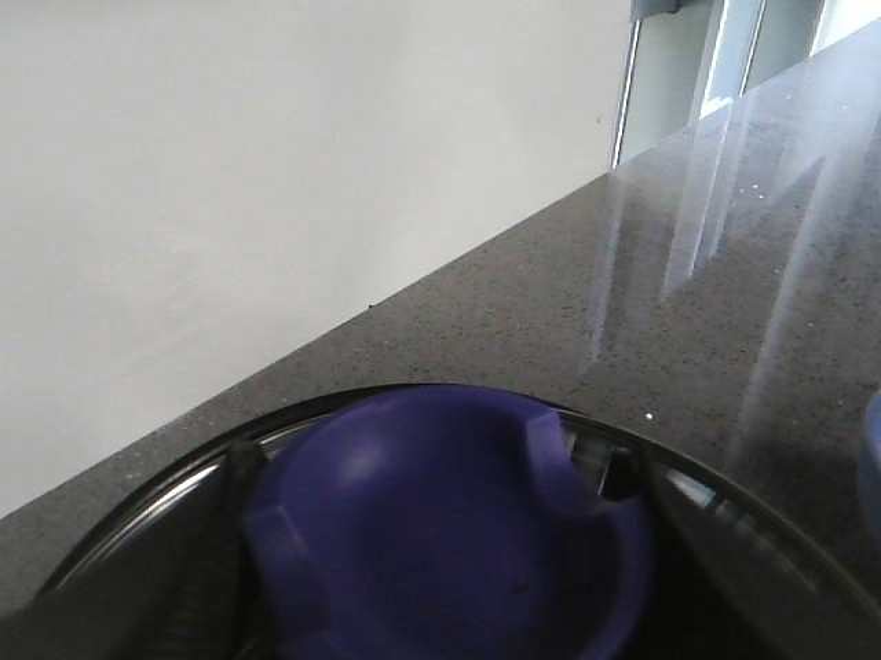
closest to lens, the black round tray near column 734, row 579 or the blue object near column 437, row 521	black round tray
